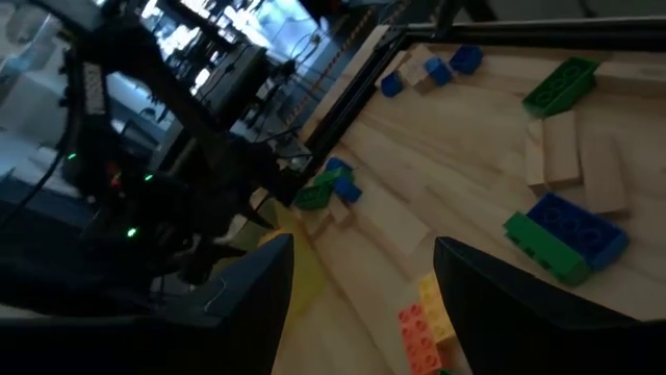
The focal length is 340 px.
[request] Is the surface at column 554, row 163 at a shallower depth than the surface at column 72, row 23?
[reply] yes
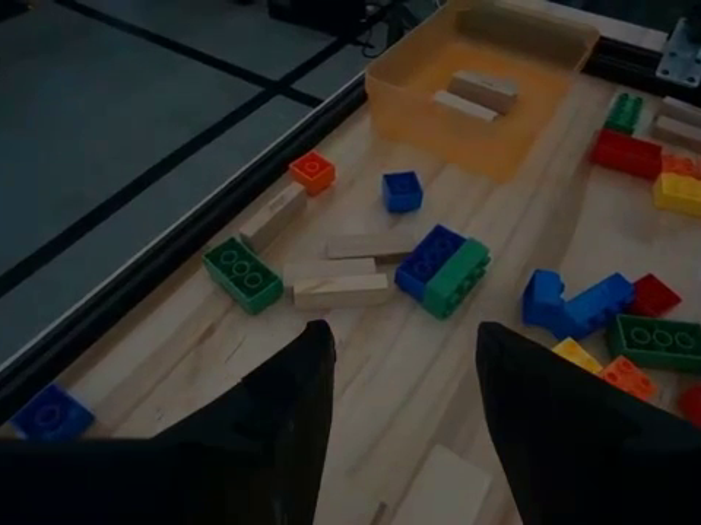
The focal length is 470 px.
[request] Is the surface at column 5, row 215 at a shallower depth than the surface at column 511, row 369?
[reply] no
